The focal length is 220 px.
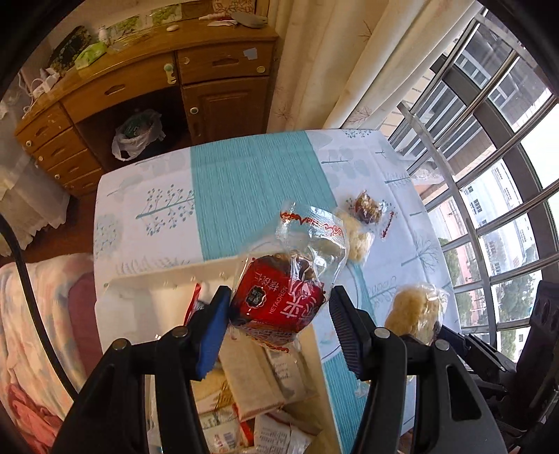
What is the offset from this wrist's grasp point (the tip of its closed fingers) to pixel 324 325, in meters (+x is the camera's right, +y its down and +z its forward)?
(0.068, 0.093, 0.158)

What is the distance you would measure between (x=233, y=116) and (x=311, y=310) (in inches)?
35.11

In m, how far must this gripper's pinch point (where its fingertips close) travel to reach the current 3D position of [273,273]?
0.03

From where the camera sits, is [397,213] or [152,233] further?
[397,213]

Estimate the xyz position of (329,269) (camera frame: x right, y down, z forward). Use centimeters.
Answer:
(2.8, 1.7, 11.4)

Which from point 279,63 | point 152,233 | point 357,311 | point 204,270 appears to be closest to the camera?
point 357,311

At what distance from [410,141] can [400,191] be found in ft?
3.06

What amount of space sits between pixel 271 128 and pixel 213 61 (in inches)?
14.82

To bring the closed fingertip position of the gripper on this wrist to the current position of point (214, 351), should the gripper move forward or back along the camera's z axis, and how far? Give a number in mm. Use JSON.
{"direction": "back", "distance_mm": 48}

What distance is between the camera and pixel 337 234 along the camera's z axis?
116 mm

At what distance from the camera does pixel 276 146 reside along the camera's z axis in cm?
37.7

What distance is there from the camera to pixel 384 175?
0.40 metres

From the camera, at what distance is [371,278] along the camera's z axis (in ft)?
1.05

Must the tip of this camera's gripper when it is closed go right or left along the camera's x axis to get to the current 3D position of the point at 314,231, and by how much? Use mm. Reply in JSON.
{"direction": "right", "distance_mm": 19}

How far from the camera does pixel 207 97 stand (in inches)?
25.99

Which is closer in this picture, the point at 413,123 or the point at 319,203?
the point at 319,203

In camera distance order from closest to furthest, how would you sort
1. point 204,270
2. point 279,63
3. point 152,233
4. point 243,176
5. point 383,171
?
point 204,270, point 152,233, point 243,176, point 383,171, point 279,63

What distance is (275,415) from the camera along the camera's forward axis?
0.20 metres

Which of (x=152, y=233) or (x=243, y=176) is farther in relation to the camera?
(x=243, y=176)

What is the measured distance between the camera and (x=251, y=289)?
0.10 metres

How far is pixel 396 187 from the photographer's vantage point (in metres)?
0.39

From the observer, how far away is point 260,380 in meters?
0.20

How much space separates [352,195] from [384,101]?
208 mm

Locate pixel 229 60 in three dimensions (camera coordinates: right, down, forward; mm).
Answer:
(-163, -597, 531)

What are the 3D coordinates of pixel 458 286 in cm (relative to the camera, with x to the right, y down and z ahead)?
(45.9, 12.6, 39.5)

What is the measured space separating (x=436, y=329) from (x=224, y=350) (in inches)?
8.30

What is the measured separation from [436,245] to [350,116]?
0.33 m
